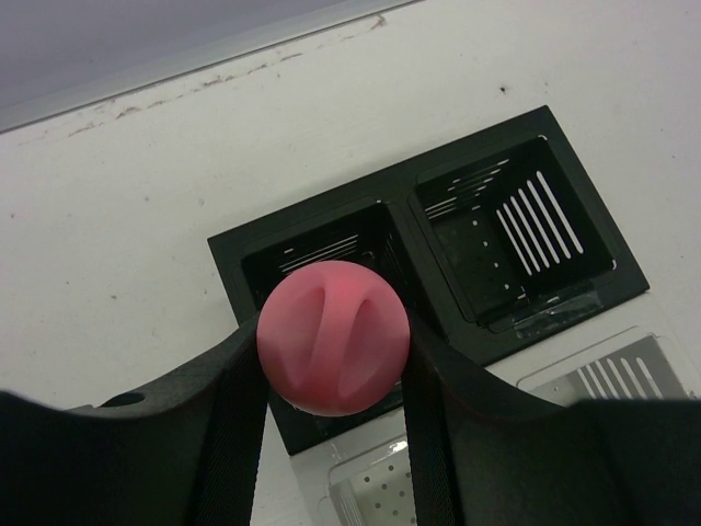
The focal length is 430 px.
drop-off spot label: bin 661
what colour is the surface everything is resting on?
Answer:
white, or off-white
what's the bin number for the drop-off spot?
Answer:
bin 661
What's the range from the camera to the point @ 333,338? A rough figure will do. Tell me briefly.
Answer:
0.10 metres from the camera.
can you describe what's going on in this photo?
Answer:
a dark gripper is holding a rounded pink object with a raised ridge across it, seen from above. below it on a scuffed white surface is a black holder with two slotted compartments, and part of a similar clear or pale holder shows at the lower right.
